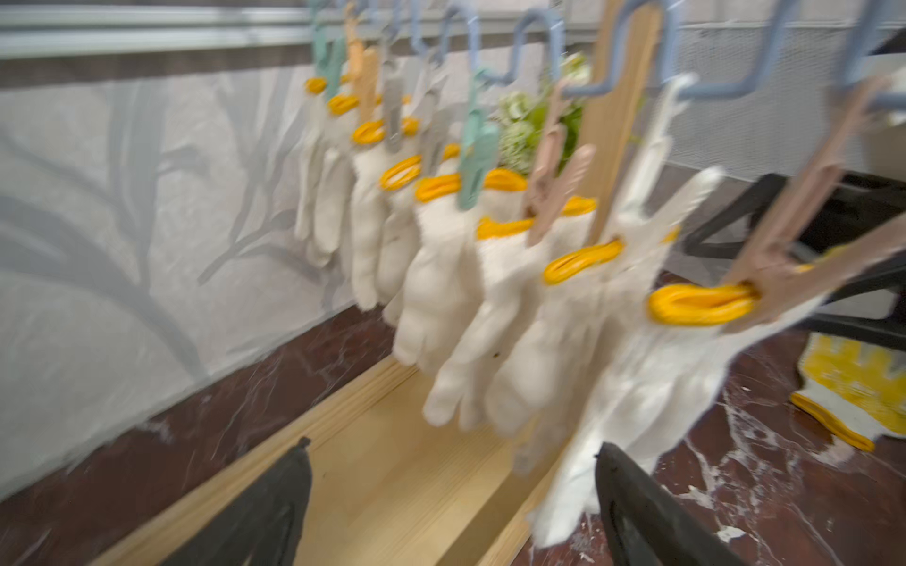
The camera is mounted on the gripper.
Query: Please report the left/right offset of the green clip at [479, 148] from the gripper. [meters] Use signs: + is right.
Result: 0.017
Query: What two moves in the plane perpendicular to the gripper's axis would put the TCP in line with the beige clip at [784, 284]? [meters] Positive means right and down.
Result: (0.118, -0.036)
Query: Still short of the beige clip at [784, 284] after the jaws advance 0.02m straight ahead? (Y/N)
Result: Y.
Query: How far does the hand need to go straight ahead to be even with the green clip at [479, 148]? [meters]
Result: 0.141
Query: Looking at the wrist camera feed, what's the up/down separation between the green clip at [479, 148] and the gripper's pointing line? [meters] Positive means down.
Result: -0.069
